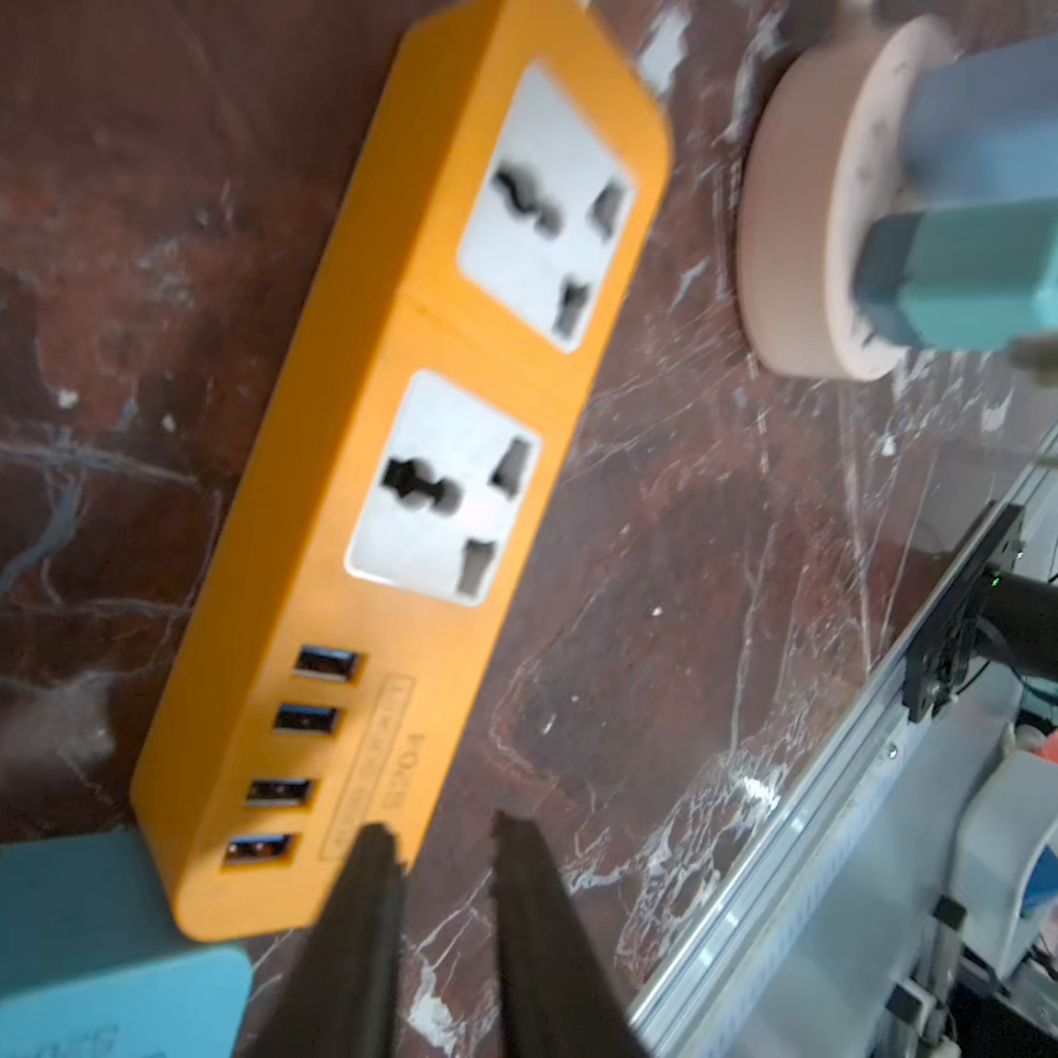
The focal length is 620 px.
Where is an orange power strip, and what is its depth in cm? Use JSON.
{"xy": [509, 175], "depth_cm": 10.5}
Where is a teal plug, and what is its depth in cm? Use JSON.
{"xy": [969, 278], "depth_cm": 16.7}
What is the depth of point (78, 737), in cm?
11.1
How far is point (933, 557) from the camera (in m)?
0.418
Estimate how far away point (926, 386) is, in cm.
33.7
